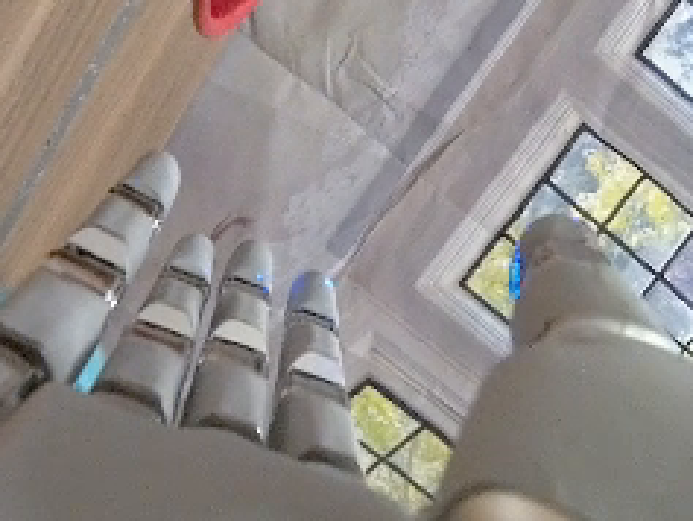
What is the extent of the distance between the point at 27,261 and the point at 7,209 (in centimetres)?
8.2

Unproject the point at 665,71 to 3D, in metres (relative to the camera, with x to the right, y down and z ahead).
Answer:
(0.264, -0.147, 0.594)

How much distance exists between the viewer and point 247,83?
22.84 inches

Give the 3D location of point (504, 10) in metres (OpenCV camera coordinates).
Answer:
(0.129, -0.196, 0.581)

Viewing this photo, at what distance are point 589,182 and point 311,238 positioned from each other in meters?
0.247

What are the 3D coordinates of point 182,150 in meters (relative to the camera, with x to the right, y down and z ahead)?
(-0.152, -0.091, 0.579)

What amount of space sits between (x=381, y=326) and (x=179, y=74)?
10.80 inches

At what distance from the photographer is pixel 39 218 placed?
368 millimetres

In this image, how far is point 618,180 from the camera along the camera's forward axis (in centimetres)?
60.3

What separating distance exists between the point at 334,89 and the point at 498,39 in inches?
5.67

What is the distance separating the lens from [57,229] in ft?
1.352

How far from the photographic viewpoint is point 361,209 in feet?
1.951

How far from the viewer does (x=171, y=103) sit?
19.70 inches

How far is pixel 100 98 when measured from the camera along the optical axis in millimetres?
351

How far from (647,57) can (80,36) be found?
1.590ft

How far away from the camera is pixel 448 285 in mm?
606

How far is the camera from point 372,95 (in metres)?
0.585
